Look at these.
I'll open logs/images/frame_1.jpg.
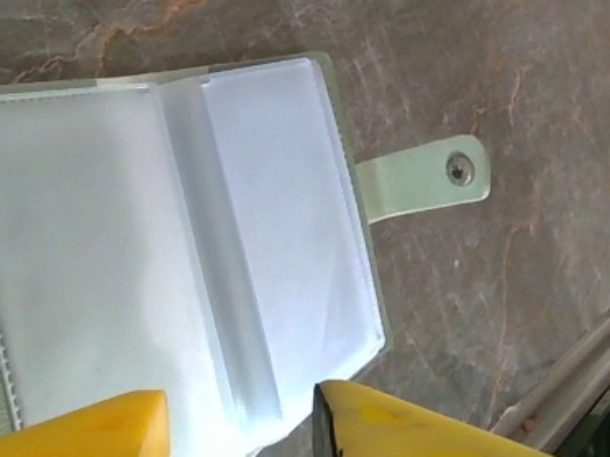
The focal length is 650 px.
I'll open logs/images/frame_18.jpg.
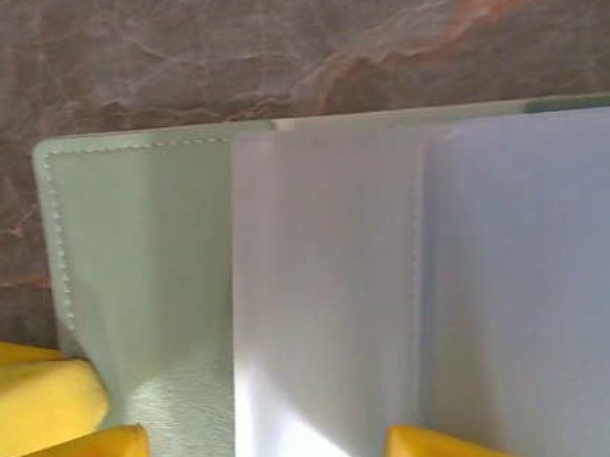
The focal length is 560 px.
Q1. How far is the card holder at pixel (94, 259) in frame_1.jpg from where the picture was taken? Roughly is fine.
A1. 13 centimeters

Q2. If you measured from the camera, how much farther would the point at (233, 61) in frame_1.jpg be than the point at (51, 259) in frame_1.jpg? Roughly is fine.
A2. 6 centimeters

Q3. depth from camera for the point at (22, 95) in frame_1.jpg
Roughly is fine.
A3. 11 centimeters

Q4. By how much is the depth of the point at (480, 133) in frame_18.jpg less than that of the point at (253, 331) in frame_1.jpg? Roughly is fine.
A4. 7 centimeters

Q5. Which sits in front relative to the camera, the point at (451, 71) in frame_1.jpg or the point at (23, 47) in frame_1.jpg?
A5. the point at (23, 47) in frame_1.jpg

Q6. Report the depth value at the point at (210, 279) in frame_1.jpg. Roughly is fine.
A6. 16 centimeters

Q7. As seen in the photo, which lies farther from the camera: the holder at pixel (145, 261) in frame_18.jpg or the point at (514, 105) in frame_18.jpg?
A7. the holder at pixel (145, 261) in frame_18.jpg

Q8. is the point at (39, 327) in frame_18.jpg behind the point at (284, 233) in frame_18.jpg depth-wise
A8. yes

